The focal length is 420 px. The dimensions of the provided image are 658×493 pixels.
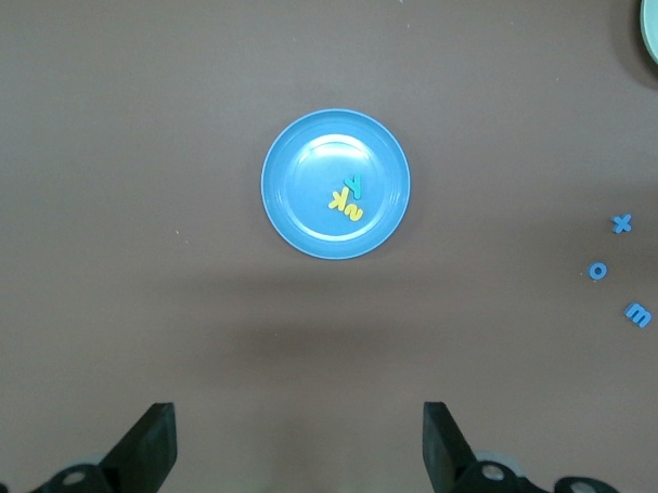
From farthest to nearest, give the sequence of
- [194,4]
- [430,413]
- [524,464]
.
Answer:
1. [524,464]
2. [194,4]
3. [430,413]

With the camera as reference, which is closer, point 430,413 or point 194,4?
point 430,413

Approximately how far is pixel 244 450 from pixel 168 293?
0.902 ft

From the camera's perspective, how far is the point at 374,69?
55.9 centimetres

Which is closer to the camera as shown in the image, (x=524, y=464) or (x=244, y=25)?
(x=244, y=25)

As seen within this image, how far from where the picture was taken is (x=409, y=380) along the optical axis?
636 millimetres

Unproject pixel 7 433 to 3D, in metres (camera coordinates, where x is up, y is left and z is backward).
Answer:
(-0.288, 0.495, -0.634)

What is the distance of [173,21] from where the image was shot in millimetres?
542

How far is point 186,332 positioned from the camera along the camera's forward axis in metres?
0.614

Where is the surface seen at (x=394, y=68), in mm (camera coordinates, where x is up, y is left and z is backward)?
(236, -86, -559)

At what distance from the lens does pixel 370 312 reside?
616 millimetres

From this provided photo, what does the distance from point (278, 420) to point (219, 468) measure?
126 mm

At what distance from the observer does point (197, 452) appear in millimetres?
648

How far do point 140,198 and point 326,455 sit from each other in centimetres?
47.9

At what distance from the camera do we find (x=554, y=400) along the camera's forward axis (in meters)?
0.650

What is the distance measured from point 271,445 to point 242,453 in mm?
48

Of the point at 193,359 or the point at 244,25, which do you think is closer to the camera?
the point at 244,25

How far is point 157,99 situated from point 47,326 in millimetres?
368

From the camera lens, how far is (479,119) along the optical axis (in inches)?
22.57

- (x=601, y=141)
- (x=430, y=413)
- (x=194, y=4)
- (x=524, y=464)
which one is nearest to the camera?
(x=430, y=413)

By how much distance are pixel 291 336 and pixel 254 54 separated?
0.393 metres

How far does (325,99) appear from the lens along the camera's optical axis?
0.563m

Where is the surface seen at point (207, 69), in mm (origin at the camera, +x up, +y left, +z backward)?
(232, 160, -553)
